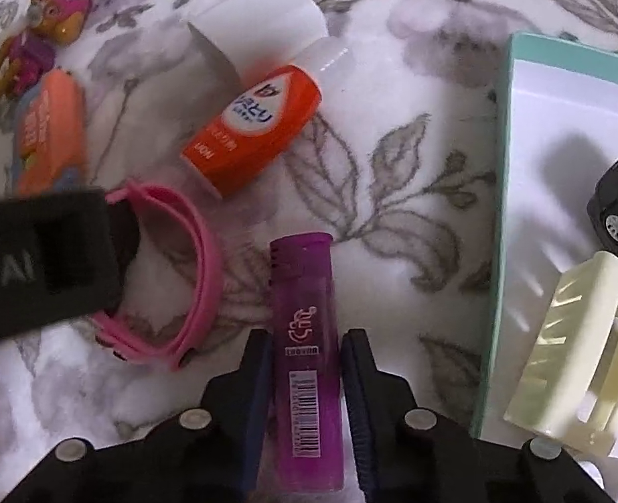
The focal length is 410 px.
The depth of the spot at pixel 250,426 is 8.1 centimeters.
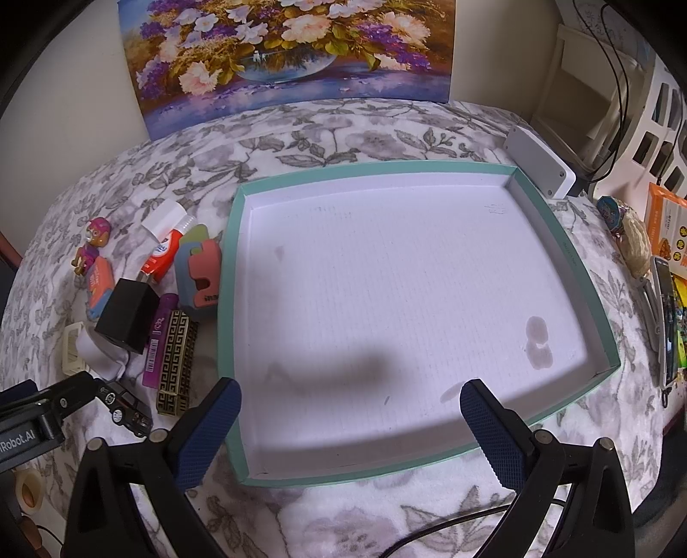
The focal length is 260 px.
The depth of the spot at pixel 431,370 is 16.1 centimeters.
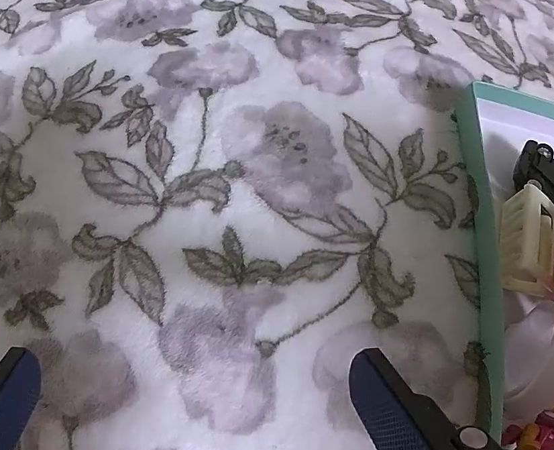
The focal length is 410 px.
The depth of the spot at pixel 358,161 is 22.6 centimeters.
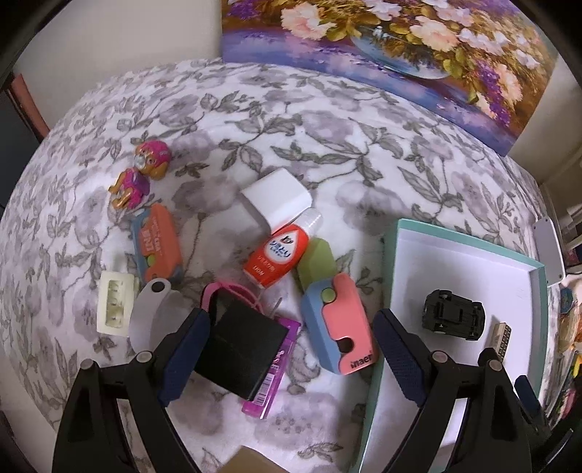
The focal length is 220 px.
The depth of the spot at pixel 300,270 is 16.2 centimeters.
